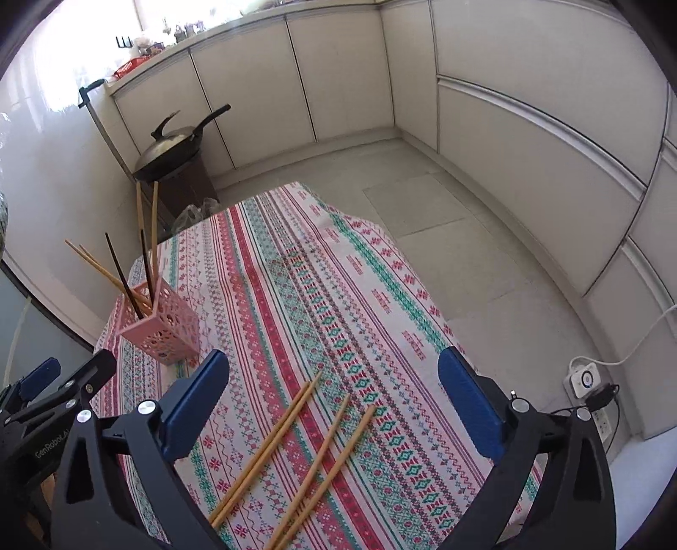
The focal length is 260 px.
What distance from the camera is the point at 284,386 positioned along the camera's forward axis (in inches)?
10.50

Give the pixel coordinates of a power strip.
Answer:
(588, 380)

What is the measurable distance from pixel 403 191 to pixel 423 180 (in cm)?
11.3

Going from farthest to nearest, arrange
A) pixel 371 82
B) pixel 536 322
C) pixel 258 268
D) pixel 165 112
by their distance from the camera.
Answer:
pixel 371 82 → pixel 165 112 → pixel 536 322 → pixel 258 268

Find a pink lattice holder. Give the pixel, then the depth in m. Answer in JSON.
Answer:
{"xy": [162, 325], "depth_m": 0.250}

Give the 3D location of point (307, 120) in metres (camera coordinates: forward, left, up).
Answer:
(1.008, 0.120, 0.710)

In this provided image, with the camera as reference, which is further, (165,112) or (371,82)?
(371,82)

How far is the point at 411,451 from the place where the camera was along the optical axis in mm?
200

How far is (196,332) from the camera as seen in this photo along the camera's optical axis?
32.4 cm

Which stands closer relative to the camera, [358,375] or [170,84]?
[358,375]

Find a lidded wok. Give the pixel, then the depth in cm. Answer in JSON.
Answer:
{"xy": [173, 148], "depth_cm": 67.4}

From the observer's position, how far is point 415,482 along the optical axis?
0.178m

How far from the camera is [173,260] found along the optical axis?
44.2 cm

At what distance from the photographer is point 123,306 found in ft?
0.846

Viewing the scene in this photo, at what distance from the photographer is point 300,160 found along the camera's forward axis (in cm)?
116.3

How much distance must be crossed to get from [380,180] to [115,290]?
1026mm

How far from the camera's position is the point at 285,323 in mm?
319

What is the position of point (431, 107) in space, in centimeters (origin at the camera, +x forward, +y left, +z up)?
(75.1, -35.5, 62.9)

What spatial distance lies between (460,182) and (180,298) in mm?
972

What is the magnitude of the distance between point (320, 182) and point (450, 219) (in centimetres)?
54.3
